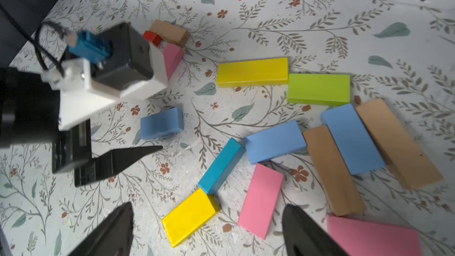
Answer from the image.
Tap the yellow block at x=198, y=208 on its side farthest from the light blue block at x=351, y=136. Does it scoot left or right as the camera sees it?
Right
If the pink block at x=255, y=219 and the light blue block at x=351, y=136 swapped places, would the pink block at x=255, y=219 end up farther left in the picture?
No
